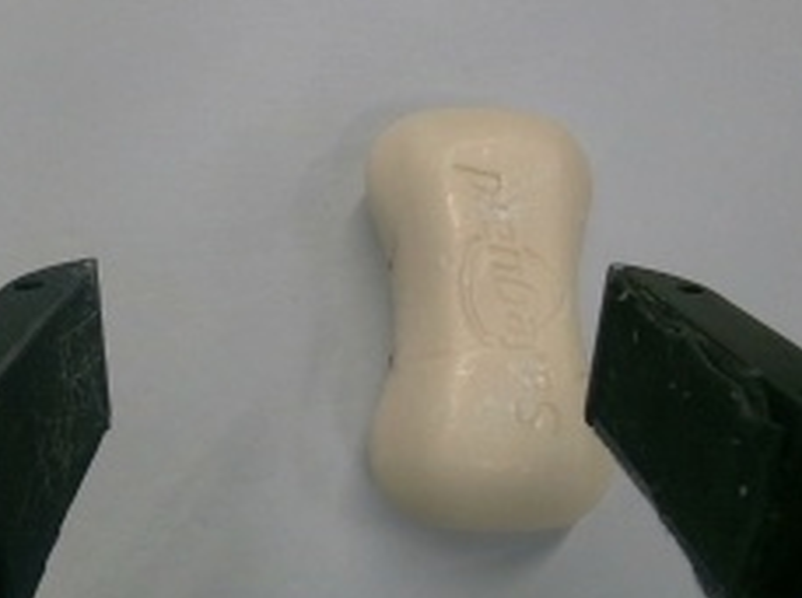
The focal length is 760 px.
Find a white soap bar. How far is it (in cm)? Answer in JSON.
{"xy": [478, 323], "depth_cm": 15.4}
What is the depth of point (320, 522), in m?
0.17
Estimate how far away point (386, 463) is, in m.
0.16
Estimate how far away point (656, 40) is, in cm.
20.6
